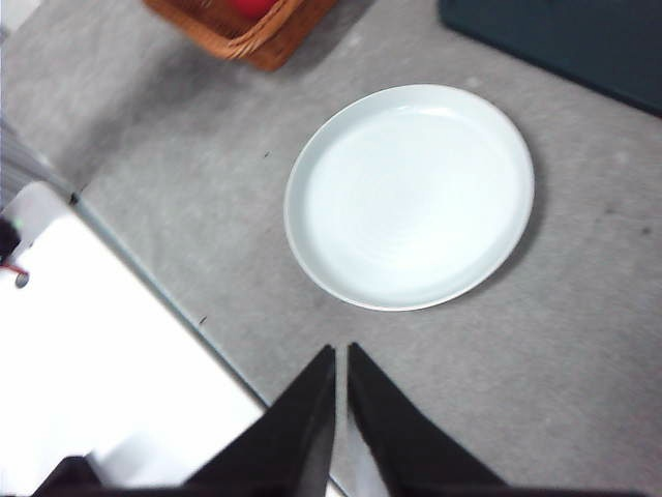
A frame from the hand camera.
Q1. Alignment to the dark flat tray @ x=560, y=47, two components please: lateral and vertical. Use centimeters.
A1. Right: 16.8 centimetres, up: 8.5 centimetres.

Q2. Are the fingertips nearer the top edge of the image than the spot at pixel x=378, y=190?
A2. No.

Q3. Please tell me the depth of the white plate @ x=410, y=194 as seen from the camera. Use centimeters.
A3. Approx. 36.0 centimetres.

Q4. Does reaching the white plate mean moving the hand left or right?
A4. Right.

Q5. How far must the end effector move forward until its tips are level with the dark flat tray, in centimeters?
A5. Approx. 28.5 centimetres.

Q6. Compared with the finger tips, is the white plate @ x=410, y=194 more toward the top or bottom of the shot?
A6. Top.

